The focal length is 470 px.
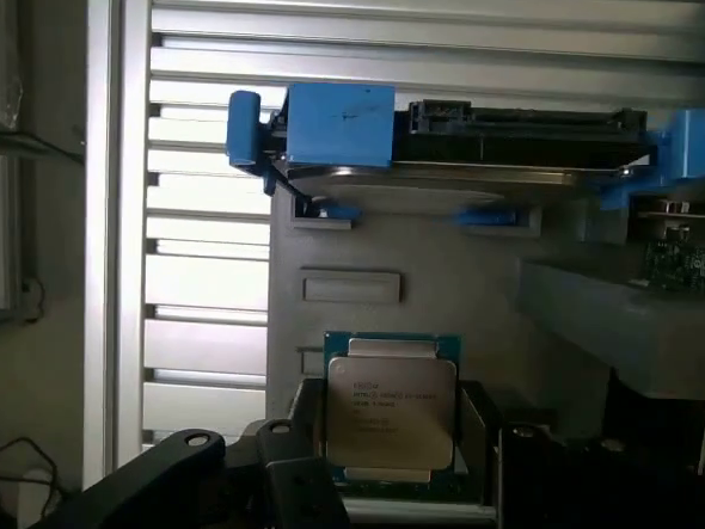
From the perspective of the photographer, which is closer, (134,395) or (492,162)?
(492,162)

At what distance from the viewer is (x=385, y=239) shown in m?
0.268

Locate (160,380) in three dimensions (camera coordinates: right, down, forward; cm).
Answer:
(-11.9, 7.2, 29.0)

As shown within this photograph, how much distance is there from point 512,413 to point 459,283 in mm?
83

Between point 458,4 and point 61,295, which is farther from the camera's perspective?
point 61,295

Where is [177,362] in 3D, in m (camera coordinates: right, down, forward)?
(-0.106, 0.060, 0.285)

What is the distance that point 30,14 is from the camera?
1043 millimetres

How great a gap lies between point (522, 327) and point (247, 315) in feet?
0.527

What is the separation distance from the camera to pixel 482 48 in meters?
0.266

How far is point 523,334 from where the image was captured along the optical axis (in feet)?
0.886

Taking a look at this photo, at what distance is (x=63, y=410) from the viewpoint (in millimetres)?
1144

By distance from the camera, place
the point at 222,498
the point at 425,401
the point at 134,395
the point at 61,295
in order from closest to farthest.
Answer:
1. the point at 222,498
2. the point at 425,401
3. the point at 134,395
4. the point at 61,295

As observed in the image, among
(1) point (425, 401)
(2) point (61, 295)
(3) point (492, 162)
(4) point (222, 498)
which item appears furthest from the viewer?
(2) point (61, 295)

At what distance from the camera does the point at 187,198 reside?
10.92 inches

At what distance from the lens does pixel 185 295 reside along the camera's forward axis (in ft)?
0.924

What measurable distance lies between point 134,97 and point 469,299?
22.7 centimetres

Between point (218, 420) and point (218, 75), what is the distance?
0.206m

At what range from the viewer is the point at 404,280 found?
0.269 metres

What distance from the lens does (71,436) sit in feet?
3.775

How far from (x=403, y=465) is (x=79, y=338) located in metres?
1.194

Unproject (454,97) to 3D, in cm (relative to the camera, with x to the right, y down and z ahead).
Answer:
(5.9, -9.6, 26.9)

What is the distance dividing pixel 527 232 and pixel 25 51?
125.3cm

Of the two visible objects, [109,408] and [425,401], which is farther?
[109,408]
